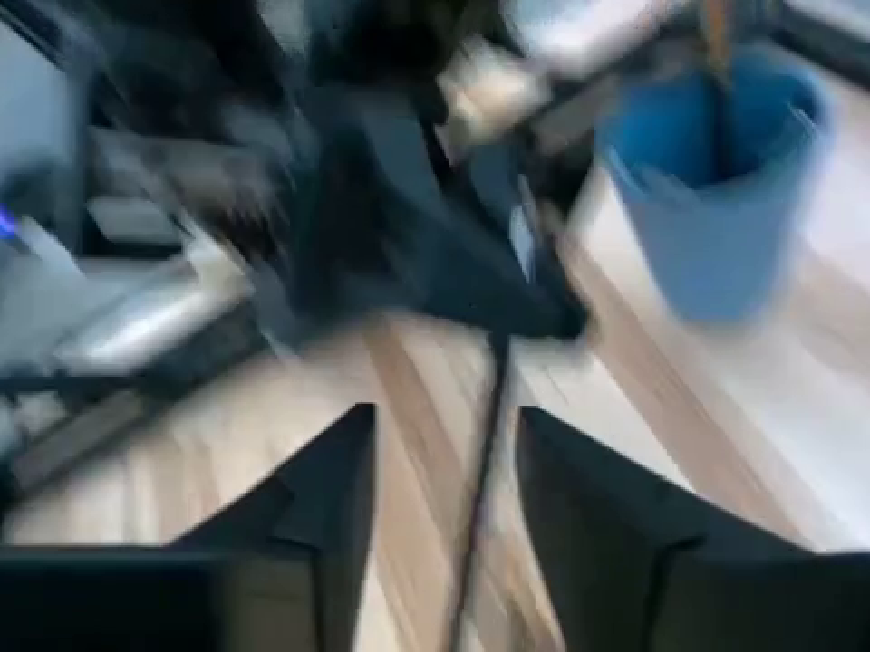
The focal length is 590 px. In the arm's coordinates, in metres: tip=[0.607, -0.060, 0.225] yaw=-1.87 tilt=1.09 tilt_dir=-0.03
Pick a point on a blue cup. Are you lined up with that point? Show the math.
Blue cup: at (711, 216)
Where the gripper would land, going straight down: (643, 646)
Error right in the image ≈ 0.078 m
Error up in the image ≈ 0.131 m
Image right, in the arm's axes = (cos(yaw), sin(yaw)) = (cos(-1.87), sin(-1.87)) = (-0.295, -0.956)
Image up, in the arm's axes = (-sin(yaw), cos(yaw)) = (0.956, -0.295)
Move = error right · image right + error up · image up = 0.078 · (-0.295, -0.956) + 0.131 · (0.956, -0.295) = (0.102, -0.113) m
Goal = tip + move = (0.607, -0.060) + (0.102, -0.113) = (0.709, -0.173) m
Distance to move = √(0.102² + (-0.113)²) = 0.152 m
Lined up (within 0.02 m)? 0.152 ≥ 0.02, so no
